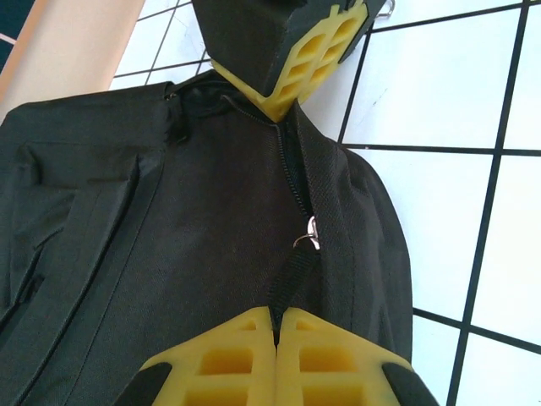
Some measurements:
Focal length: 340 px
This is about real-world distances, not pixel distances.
- the point at (221,192)–the point at (413,170) distance: 4.9in
- depth to the point at (221,192): 8.6in
- the point at (480,56) observed depth: 8.3in
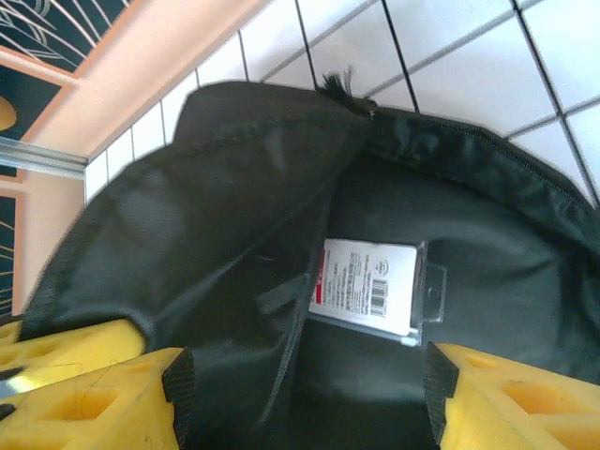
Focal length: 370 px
- the point at (319,65)–the point at (322,357) distance: 12.7in
- depth to the point at (405,333): 12.2in
- the point at (319,65) observed depth: 16.8in
